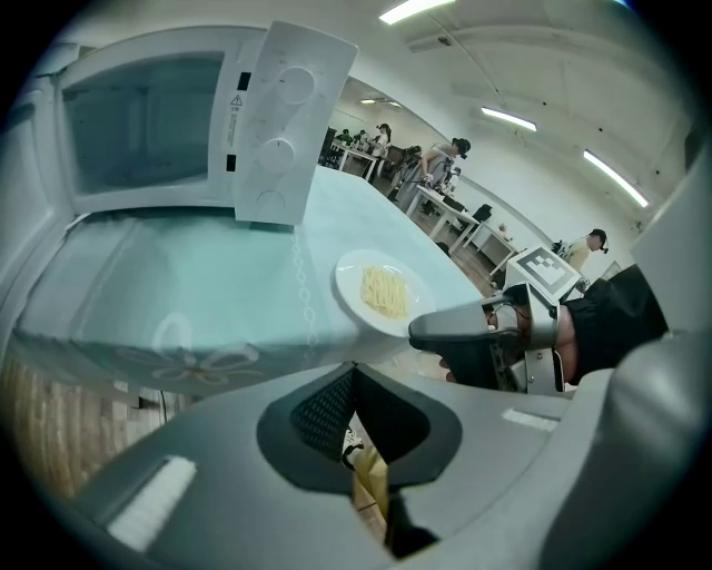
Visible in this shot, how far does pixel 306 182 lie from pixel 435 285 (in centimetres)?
26.4

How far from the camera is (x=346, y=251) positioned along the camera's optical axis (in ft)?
0.841

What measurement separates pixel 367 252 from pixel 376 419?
212mm

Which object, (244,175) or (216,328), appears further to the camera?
(244,175)

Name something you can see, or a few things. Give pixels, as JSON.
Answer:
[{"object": "white microwave", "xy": [168, 123]}]

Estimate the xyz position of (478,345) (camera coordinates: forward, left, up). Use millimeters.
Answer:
(131, -117, -62)

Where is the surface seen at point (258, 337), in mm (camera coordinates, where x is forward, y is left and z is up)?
(122, 78, -47)

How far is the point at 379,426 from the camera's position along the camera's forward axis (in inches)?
2.91

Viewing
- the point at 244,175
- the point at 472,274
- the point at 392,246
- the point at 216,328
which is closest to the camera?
the point at 216,328

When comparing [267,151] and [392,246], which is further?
[392,246]

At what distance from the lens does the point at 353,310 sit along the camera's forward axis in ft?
0.564

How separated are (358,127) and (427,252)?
521.4cm

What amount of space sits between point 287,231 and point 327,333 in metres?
0.167

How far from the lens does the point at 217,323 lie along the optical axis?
112 mm

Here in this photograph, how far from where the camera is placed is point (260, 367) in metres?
0.143

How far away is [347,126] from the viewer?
356.1 cm

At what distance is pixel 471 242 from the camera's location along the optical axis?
12.869ft

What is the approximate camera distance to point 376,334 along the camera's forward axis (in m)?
0.177
